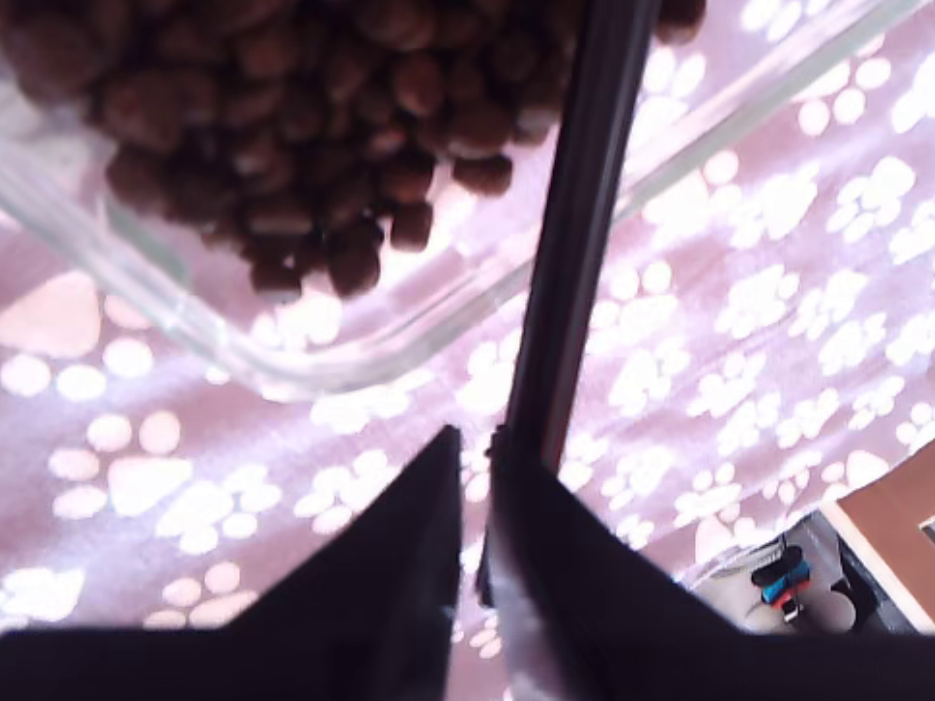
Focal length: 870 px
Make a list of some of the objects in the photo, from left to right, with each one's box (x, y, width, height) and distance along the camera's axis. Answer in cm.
- brown kibble piece: [2, 14, 106, 86]; 9.3 cm
- brown kibble piece: [220, 83, 64, 46]; 11.1 cm
- brown kibble piece: [234, 21, 65, 60]; 10.7 cm
- brown kibble piece: [243, 195, 72, 43]; 12.4 cm
- brown kibble piece: [251, 261, 50, 44]; 12.9 cm
- brown kibble piece: [379, 151, 56, 54]; 13.2 cm
- brown kibble piece: [390, 203, 43, 50]; 13.5 cm
- brown kibble piece: [390, 52, 54, 66]; 12.4 cm
- brown kibble piece: [446, 100, 66, 58]; 12.9 cm
- brown kibble piece: [452, 154, 62, 43]; 13.5 cm

